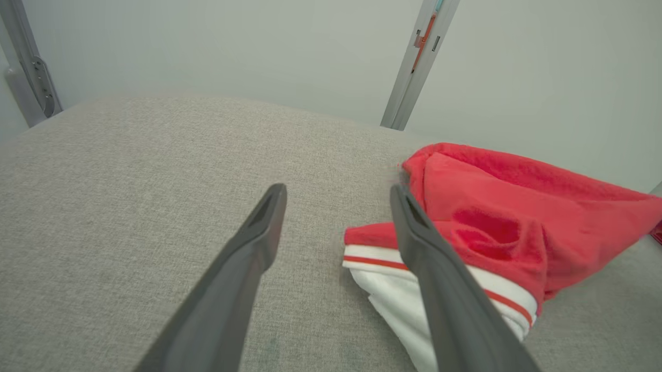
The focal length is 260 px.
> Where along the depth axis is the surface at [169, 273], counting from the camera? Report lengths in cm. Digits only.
17.7
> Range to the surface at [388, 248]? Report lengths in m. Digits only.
0.178
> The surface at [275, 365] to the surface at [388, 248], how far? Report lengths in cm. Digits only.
9.9
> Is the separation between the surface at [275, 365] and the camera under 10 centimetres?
no
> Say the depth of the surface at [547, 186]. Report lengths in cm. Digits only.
28.7
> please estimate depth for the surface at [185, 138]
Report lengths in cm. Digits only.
29.2
